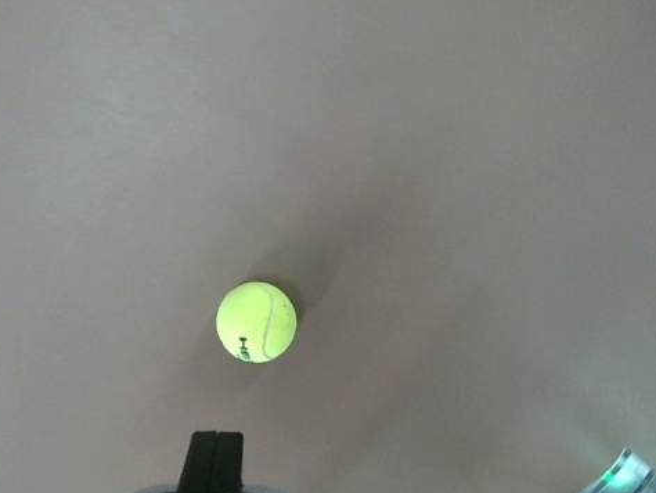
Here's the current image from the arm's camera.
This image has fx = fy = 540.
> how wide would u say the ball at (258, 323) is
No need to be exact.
Approximately 0.07 m.
